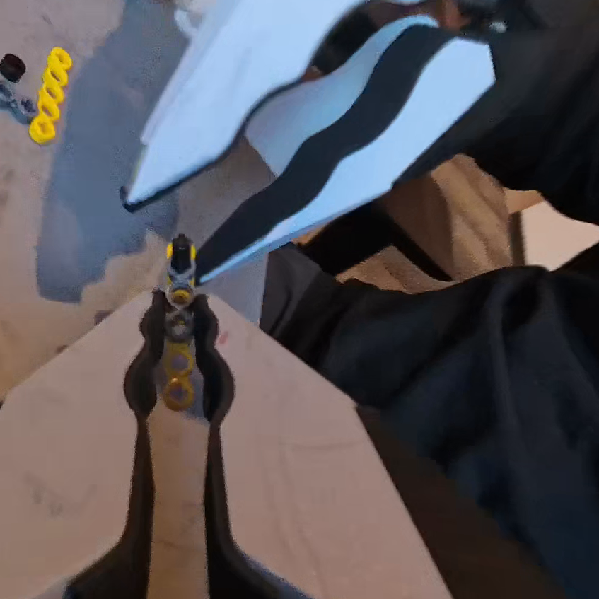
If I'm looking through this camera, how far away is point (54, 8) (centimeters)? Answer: about 19.9 centimeters
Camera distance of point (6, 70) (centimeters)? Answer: about 16.9 centimeters
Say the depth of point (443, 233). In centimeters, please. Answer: about 55.2 centimeters
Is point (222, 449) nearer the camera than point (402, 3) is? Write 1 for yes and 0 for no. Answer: 1
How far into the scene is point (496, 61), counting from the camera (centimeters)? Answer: about 18.0 centimeters
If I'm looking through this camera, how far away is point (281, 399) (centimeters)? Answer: about 9.7 centimeters
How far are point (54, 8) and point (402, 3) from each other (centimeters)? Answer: about 11.8 centimeters
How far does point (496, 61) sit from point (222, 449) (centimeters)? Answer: about 14.4 centimeters
